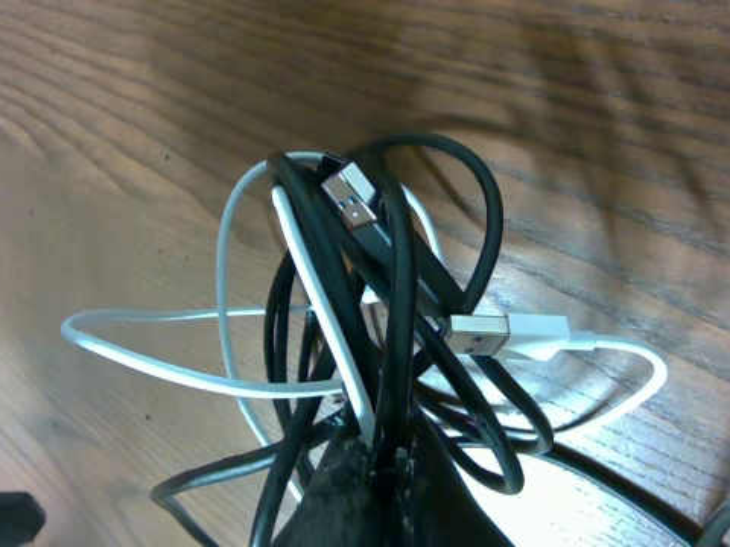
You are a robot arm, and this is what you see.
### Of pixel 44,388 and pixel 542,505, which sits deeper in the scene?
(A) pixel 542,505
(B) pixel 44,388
B

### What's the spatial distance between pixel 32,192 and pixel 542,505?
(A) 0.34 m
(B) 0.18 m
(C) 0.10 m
A

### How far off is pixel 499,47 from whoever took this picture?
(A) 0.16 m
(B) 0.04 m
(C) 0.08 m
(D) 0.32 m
A

